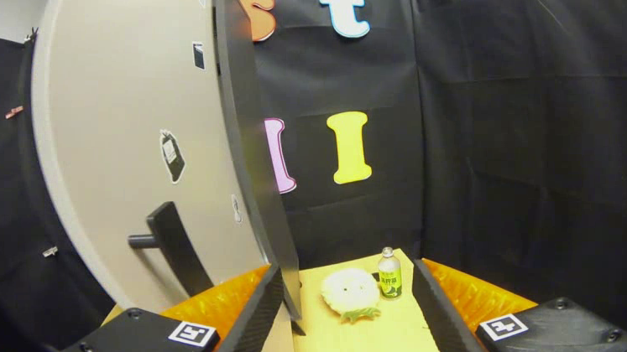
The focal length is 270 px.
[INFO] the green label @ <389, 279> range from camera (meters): 0.67
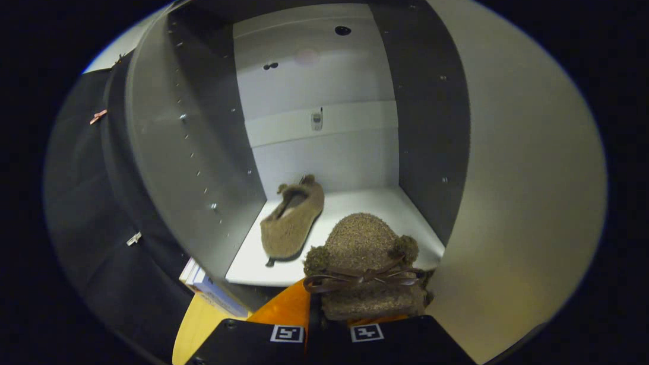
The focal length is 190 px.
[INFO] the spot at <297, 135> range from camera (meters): 0.42
